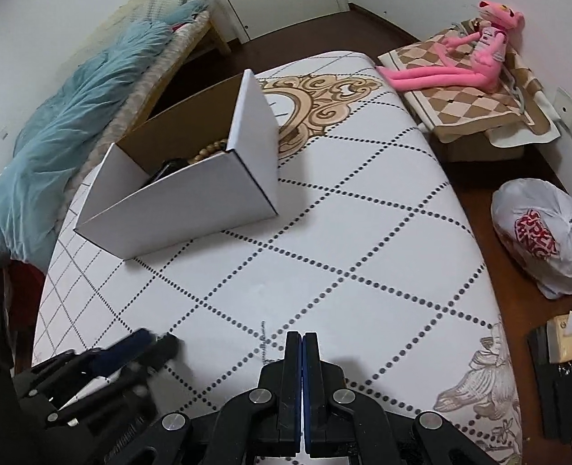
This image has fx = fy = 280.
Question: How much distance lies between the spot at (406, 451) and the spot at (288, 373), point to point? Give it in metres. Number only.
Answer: 0.05

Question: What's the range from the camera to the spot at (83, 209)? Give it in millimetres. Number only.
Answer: 215

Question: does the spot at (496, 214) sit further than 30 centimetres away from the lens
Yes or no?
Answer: Yes.

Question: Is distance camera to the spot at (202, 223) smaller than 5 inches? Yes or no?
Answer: No.

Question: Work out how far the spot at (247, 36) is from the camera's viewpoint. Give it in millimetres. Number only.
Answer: 1902

